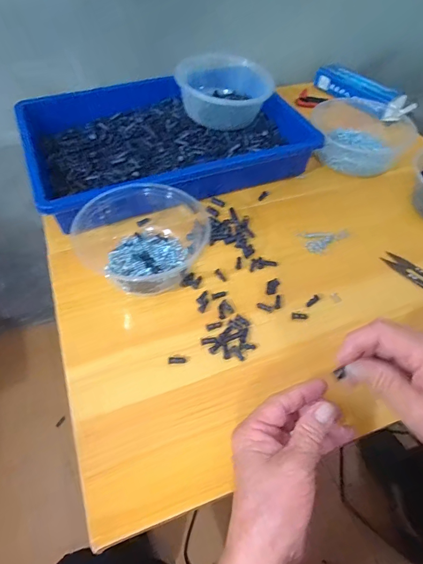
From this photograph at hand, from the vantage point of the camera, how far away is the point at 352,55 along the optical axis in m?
1.076

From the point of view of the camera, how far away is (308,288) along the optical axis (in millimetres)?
409

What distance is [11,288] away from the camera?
0.853 meters

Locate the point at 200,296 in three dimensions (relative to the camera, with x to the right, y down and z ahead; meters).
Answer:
(-0.012, 0.015, 0.398)

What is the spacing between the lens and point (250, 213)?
0.482 meters

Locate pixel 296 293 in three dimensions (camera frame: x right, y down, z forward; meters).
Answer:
(0.092, 0.012, 0.404)

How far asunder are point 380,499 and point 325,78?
0.793m

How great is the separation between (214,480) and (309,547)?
55.4cm

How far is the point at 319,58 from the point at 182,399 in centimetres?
120.5

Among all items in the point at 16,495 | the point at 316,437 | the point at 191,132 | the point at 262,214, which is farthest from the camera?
the point at 16,495

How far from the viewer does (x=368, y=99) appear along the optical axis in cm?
64.1

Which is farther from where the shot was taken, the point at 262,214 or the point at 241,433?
the point at 262,214

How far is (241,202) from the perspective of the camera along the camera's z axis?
0.493m

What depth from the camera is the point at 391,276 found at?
0.423m

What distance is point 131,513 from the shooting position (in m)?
0.281

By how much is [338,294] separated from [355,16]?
97.2 centimetres

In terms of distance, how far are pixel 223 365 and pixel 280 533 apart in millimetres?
147

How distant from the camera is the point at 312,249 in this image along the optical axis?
1.443ft

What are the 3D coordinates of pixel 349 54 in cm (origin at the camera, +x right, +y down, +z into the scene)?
(40.1, -65.8, 108.0)

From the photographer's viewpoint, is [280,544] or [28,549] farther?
[28,549]

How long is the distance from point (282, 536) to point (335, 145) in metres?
0.468

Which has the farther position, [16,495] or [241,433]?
[16,495]

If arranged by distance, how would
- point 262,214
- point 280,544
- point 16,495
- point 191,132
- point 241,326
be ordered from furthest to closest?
point 16,495 > point 191,132 > point 262,214 > point 241,326 > point 280,544
